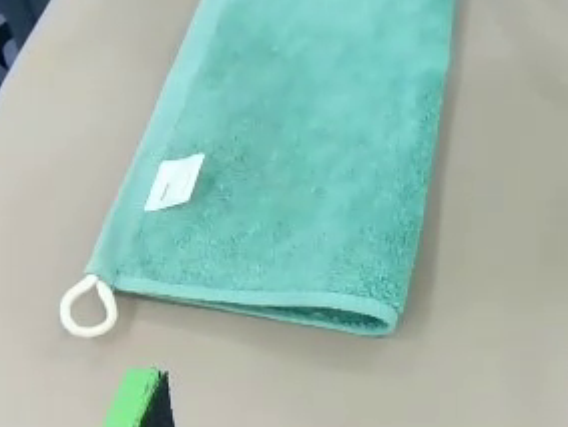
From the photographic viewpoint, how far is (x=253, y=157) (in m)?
0.406

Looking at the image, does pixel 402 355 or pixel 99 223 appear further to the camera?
pixel 99 223

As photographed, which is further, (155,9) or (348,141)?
(155,9)

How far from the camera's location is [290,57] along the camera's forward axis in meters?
0.446

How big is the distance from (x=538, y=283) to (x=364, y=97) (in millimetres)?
149

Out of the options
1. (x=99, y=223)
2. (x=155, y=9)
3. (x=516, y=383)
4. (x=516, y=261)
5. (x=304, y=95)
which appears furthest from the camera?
(x=155, y=9)

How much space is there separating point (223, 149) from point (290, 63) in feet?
0.245

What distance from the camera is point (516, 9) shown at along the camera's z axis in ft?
1.533

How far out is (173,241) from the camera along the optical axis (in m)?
0.383

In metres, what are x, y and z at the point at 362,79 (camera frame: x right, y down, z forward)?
(0.046, -0.081, 0.430)

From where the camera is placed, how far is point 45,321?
365 millimetres

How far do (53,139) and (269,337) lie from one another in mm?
187

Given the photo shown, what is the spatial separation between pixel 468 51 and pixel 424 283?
0.558 ft

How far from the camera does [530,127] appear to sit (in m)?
0.412

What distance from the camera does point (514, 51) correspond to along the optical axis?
446 millimetres

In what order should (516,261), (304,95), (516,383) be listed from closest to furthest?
(516,383), (516,261), (304,95)

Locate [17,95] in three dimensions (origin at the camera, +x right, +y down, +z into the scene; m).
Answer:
(-0.176, -0.075, 0.452)

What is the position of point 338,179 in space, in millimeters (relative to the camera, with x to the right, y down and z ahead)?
(29, -18, 390)

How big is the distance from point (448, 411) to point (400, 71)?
207 millimetres

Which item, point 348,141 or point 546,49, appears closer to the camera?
point 348,141

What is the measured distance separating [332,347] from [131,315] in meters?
0.103

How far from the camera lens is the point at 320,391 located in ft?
1.105

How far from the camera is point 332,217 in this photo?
0.377m
